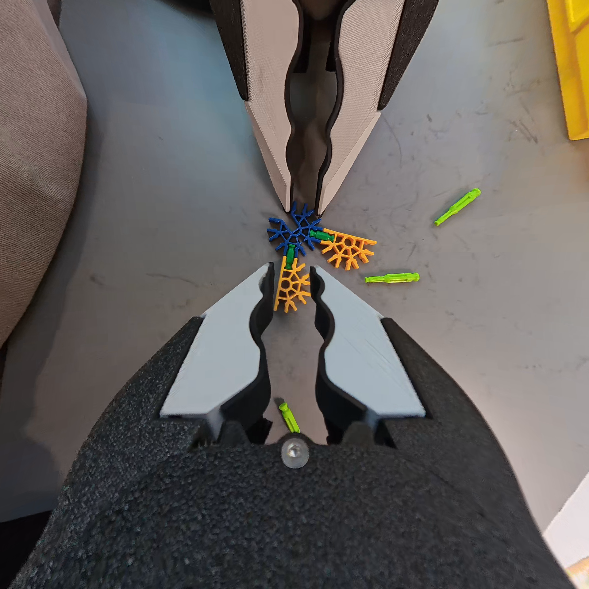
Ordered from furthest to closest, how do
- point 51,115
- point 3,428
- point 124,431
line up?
point 3,428, point 51,115, point 124,431

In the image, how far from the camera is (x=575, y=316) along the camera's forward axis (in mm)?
181

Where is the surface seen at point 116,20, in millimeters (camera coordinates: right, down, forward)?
(-122, -187, 169)

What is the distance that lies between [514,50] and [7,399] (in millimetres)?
433

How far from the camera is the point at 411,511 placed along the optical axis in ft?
0.144

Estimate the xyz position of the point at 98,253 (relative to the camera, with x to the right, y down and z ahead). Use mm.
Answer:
(-135, -28, 170)

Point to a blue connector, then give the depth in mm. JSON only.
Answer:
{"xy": [293, 236], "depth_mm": 172}

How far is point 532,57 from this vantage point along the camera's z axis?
17.9cm

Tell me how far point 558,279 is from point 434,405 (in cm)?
19.8

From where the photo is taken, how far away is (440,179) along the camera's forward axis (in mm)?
178

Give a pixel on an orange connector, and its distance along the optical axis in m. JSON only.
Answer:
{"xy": [291, 285], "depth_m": 0.169}

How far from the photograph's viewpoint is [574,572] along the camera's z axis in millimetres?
181

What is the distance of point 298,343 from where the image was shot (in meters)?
0.175

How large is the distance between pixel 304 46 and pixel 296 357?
21.4cm

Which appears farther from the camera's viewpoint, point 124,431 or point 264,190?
point 264,190

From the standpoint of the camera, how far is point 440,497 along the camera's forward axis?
0.150ft

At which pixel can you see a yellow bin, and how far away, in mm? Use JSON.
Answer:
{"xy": [570, 63], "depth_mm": 167}

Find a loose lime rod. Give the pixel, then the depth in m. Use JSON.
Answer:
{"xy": [289, 417], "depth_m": 0.170}

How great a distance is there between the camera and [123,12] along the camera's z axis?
0.554ft

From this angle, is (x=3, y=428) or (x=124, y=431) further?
(x=3, y=428)

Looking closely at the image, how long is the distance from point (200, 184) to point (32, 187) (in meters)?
0.088
